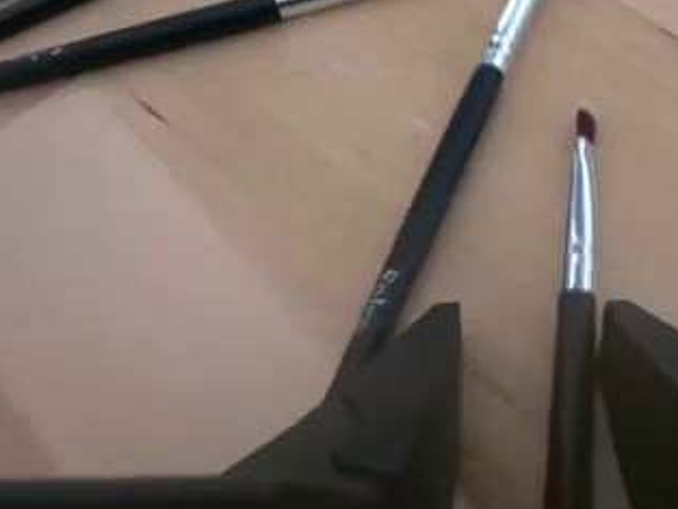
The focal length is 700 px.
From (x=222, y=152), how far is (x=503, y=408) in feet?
0.200

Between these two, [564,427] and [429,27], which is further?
[429,27]

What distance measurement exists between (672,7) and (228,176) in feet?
0.275

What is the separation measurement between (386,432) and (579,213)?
5.2 centimetres

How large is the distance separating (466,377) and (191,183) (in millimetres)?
53

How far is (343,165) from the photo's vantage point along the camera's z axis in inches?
4.47

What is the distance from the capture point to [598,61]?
114mm

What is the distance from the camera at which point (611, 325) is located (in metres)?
0.091

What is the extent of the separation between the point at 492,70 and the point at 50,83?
0.081 metres

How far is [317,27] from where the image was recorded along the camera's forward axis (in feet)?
0.425

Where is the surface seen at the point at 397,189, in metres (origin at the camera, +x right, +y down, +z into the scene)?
(0.009, -0.010, 0.110)

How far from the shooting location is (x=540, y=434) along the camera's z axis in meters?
0.091

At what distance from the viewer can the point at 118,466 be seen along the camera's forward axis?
3.88 inches

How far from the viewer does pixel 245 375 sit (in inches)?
3.96

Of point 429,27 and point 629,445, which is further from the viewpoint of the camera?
point 429,27

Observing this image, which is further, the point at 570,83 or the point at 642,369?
the point at 570,83

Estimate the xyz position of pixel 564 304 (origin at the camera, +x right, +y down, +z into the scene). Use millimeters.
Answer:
(32, 7, 96)

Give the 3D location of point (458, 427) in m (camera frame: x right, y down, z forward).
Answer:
(0.016, 0.022, 0.091)

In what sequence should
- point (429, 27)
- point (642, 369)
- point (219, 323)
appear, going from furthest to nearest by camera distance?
point (429, 27) > point (219, 323) > point (642, 369)

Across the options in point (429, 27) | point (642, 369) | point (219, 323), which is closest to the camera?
point (642, 369)

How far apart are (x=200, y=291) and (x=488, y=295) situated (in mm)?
42

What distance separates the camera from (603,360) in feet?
0.322

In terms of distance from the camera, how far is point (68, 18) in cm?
14.6
